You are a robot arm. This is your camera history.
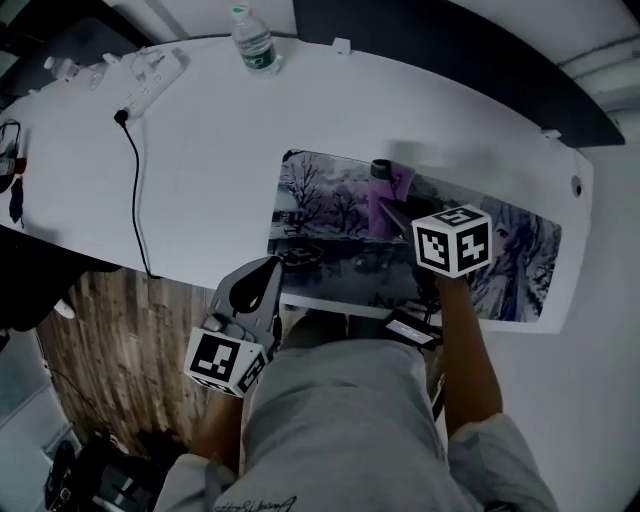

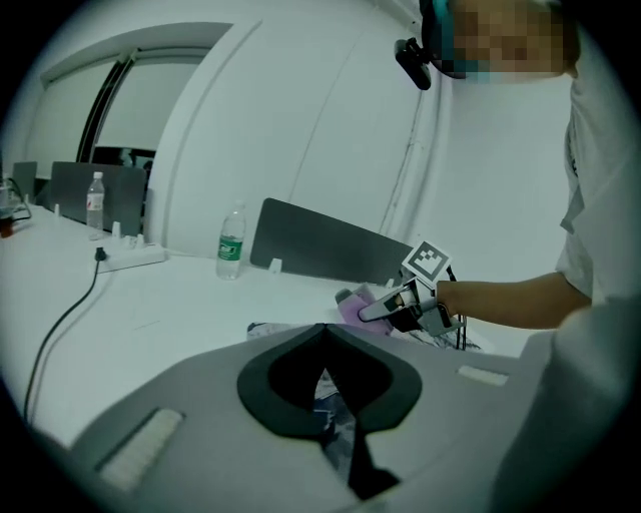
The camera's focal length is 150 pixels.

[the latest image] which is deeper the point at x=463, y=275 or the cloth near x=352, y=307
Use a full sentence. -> In terms of distance to the camera, between the point at x=463, y=275 and the cloth near x=352, y=307 the larger belongs to the point at x=463, y=275.
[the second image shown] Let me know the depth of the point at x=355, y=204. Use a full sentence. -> The camera's distance to the point at x=355, y=204 comes out to 694 mm.
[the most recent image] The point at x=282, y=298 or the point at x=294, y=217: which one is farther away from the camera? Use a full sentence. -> Between the point at x=282, y=298 and the point at x=294, y=217, the one lying at greater depth is the point at x=294, y=217.
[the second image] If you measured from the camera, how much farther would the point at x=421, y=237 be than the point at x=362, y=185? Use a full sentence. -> The point at x=421, y=237 is farther from the camera than the point at x=362, y=185 by 119 mm.
